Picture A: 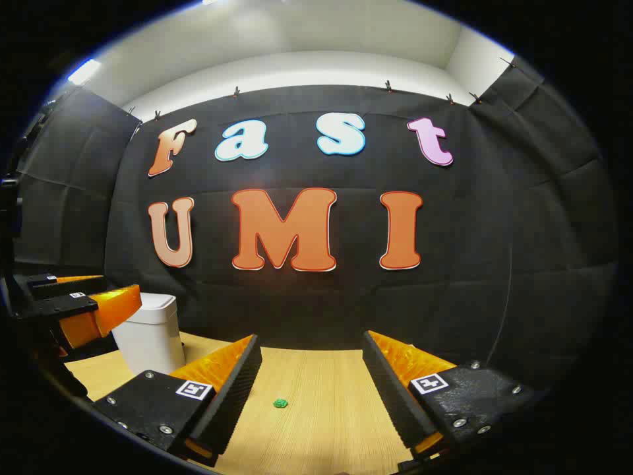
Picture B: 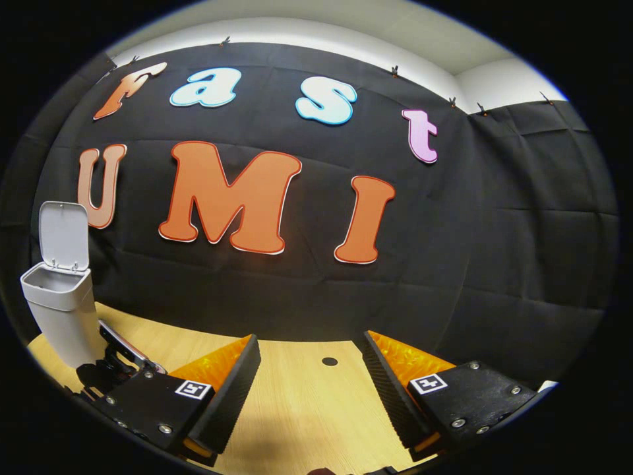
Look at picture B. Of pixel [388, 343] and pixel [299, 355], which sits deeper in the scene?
It would be pixel [299, 355].
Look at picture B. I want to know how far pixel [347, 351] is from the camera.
Around 62.7cm.
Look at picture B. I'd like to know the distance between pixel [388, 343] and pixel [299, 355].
57.3cm
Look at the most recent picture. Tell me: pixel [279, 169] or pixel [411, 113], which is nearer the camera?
Pixel [279, 169] is closest.
